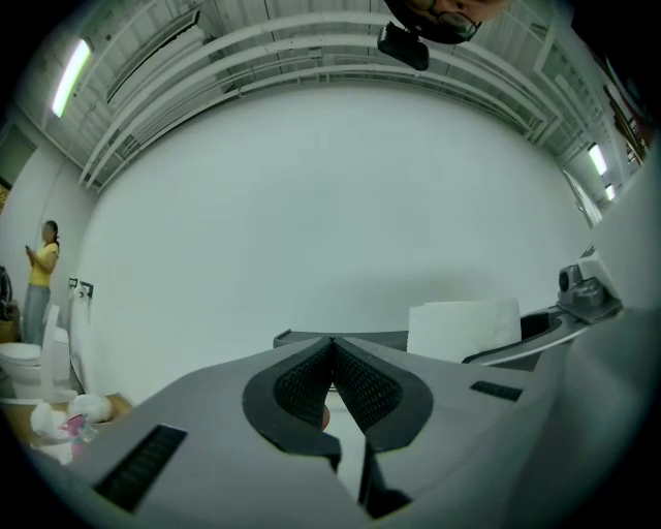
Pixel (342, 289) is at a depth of 0.43 m.
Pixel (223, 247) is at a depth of 0.47 m.
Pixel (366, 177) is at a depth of 0.46 m.
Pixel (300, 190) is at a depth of 0.47 m.
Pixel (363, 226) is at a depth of 0.44 m.
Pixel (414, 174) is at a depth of 0.45 m.
